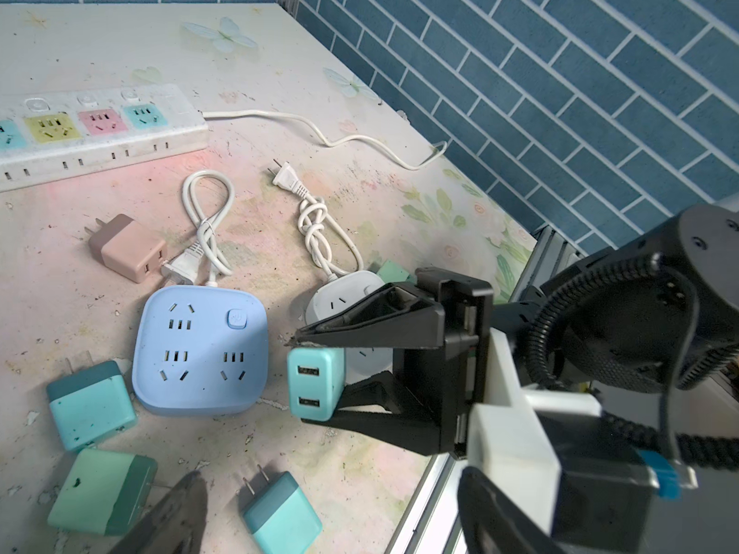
Question: For this image, determine the depth of pixel x=39, y=304. Report lengths in inches. Format: JSON
Answer: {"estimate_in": 8.3}

Question: From where the camera stands, is pixel x=559, y=21 or pixel x=278, y=438 closer? Format: JSON
Answer: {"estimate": "pixel x=278, y=438"}

Question: i need the depth for pixel x=268, y=509
Report lengths in inches. Format: JSON
Answer: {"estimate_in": 7.8}

Question: How much farther than pixel x=356, y=451 is pixel x=17, y=40 from the camera? Report lengths in inches. Format: JSON
Answer: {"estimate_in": 2.0}

Question: Checking: how far is pixel x=278, y=438 from pixel x=17, y=40? Report lengths in inches. Format: JSON
Answer: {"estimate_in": 19.8}

Question: what depth is pixel x=244, y=112 at
Report lengths in inches. Format: JSON
Answer: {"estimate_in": 16.6}

